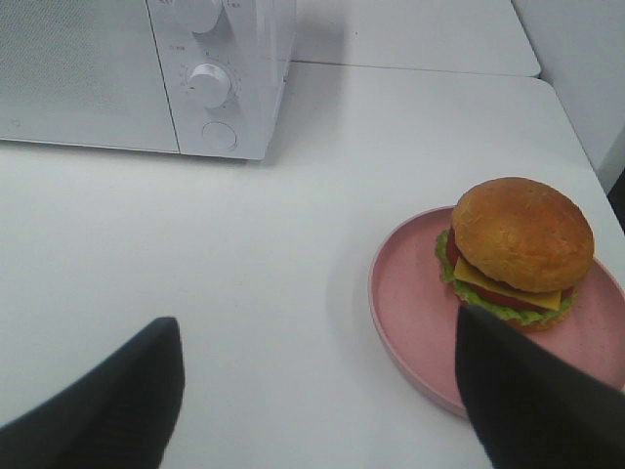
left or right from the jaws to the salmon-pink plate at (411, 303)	Right.
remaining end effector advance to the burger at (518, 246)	226 millimetres.
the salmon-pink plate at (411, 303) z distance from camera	417 millimetres.
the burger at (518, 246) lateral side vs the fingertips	Right.
